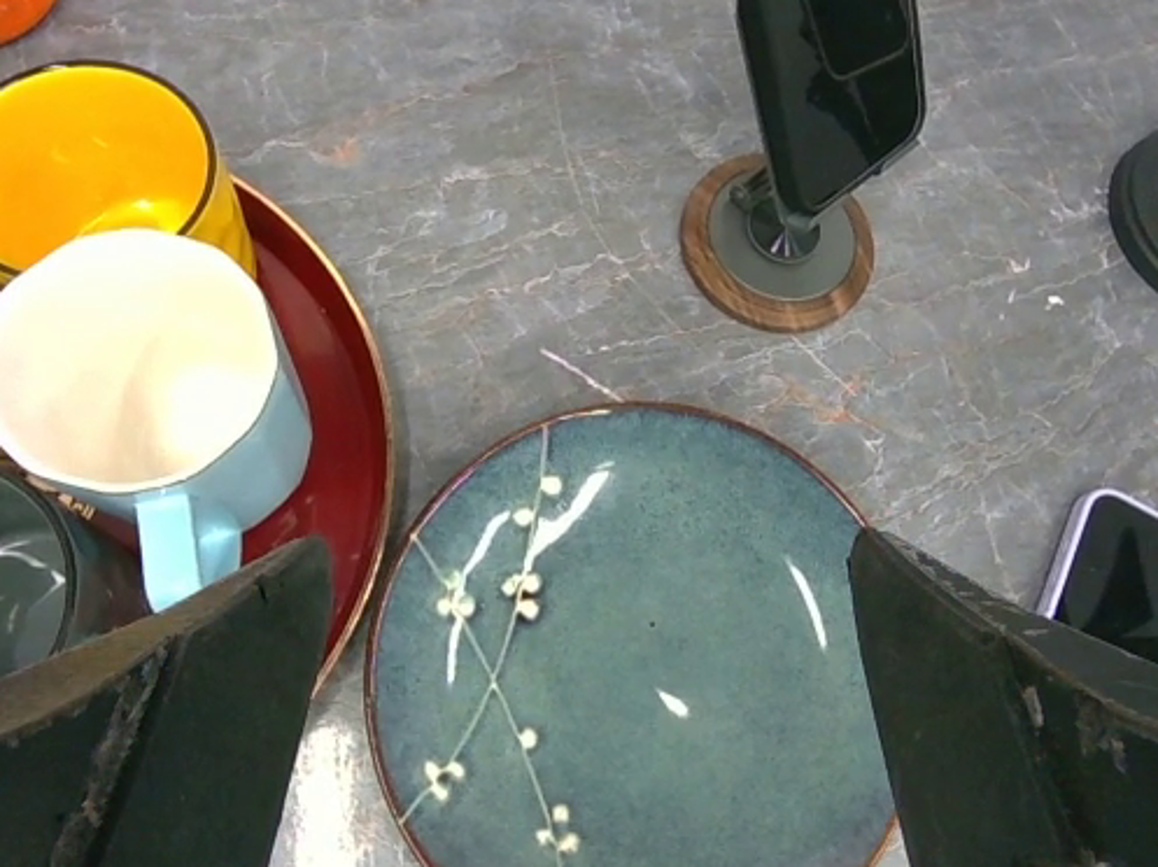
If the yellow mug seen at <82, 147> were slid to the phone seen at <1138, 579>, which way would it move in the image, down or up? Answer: down
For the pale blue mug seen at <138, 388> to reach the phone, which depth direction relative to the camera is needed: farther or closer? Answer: farther
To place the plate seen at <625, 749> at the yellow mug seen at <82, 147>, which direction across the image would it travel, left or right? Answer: left
